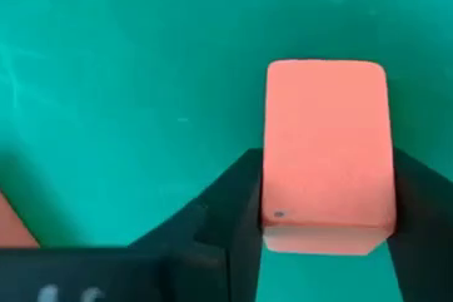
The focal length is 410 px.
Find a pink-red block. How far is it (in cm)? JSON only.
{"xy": [329, 212], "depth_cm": 8.9}
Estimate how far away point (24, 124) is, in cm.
13.1
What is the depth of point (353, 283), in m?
0.130
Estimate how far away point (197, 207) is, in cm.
7.0
